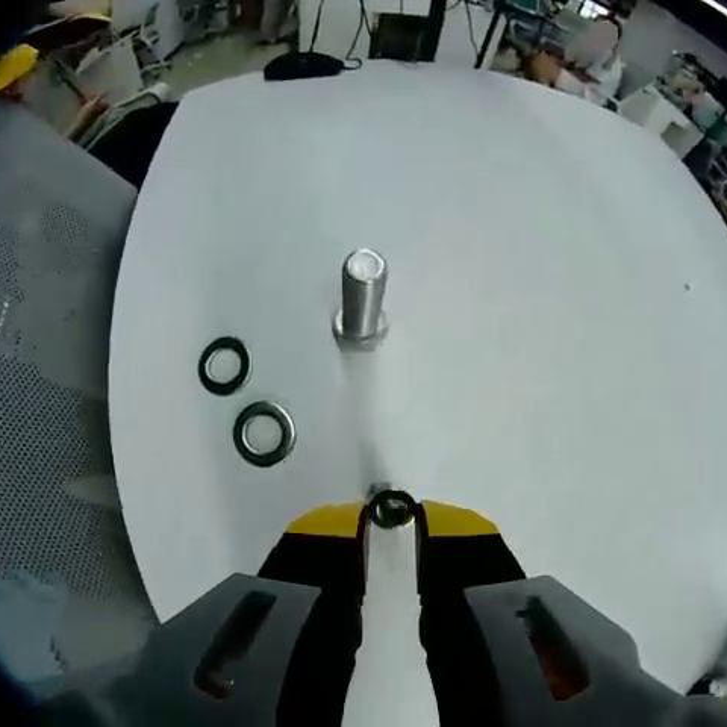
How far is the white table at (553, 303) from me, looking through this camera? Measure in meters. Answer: Around 0.217 m
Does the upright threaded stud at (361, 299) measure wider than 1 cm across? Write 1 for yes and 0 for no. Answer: 1
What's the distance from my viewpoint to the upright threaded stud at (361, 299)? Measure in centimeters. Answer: Around 14.3 cm
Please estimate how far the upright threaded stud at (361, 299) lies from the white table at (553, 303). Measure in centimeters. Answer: Around 16.0 cm
